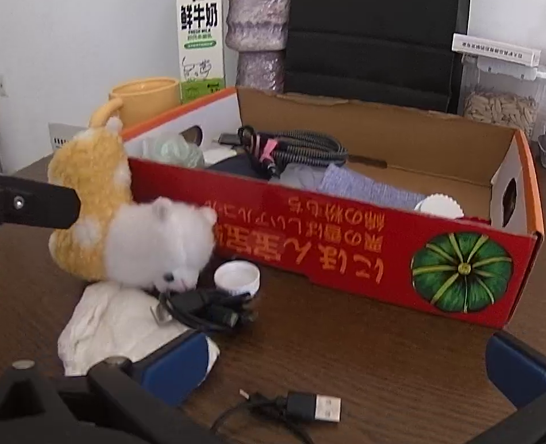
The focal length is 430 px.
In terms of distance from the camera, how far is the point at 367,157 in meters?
0.46

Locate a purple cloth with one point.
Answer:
(365,187)

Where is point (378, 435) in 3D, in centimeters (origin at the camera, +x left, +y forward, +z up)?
(-4.7, 18.2, -10.2)

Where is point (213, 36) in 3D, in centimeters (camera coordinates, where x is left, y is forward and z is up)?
(10.3, 63.2, 29.1)

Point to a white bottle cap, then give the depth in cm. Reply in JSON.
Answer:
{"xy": [237, 279], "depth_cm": 27.7}

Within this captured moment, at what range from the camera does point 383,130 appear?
43.8 centimetres

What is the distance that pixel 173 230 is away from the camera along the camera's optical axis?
251 mm

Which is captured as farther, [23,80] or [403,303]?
[23,80]

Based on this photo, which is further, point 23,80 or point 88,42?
point 23,80

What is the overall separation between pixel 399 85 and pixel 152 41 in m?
0.61

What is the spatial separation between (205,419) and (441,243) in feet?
0.51

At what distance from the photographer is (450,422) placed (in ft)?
0.60

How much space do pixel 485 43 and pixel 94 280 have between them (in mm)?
454

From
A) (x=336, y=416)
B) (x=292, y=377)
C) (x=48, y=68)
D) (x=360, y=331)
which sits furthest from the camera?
(x=48, y=68)

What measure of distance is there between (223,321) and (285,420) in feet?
0.22

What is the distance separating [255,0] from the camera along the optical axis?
0.60 metres

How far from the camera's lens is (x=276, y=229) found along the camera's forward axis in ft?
0.89

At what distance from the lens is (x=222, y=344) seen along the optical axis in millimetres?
240

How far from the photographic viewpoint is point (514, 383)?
9.4 cm
